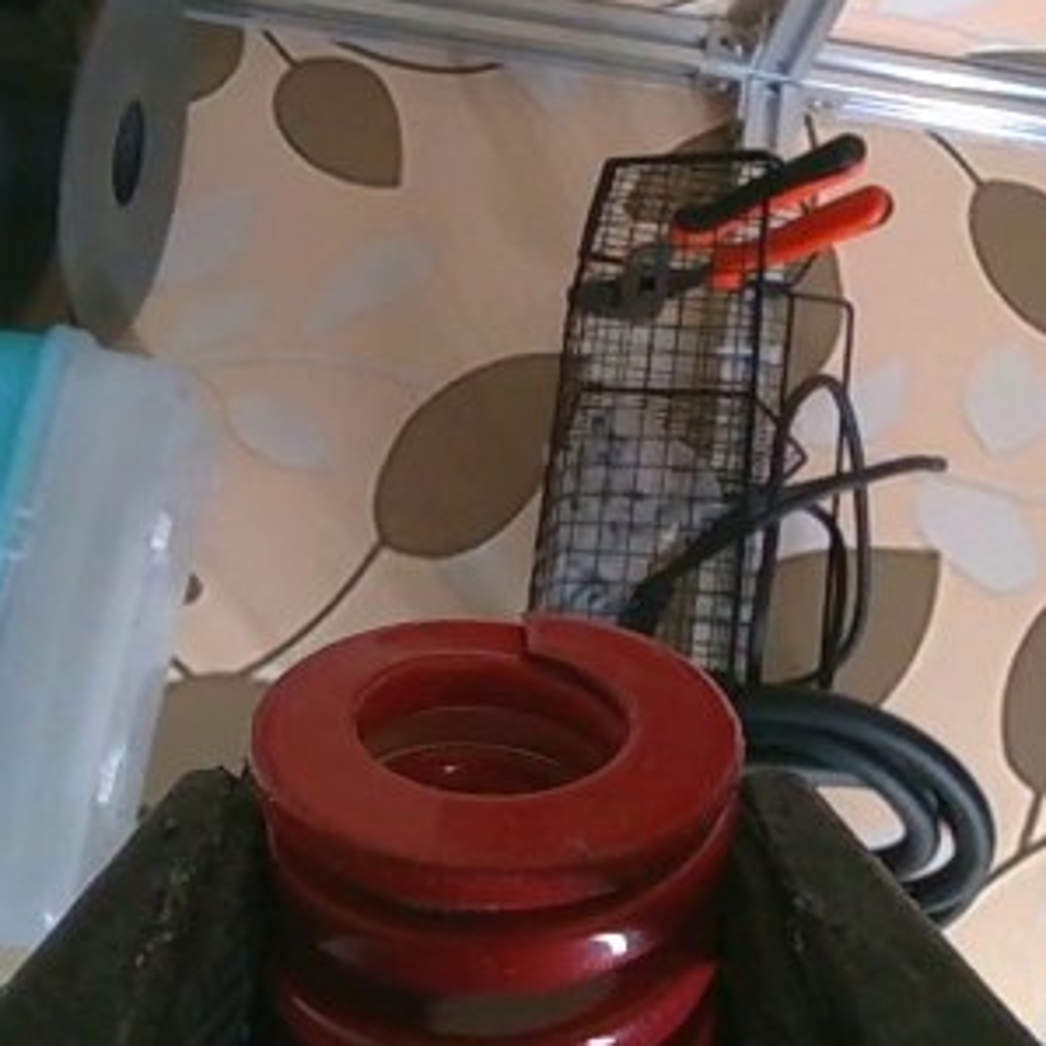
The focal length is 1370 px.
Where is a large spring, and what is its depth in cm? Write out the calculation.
Pixel: (526, 897)
Edge pixels: (281, 904), (708, 904)
Span in pixels = 708 − 281 = 427 px
Actual span ≈ 2.6 cm
Distance = focal length × actual span ÷ span in pixels = 1370 × 2.6 ÷ 427 = 8.3 cm
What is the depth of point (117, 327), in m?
0.732
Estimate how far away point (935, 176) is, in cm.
83.5
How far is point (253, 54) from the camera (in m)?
0.847
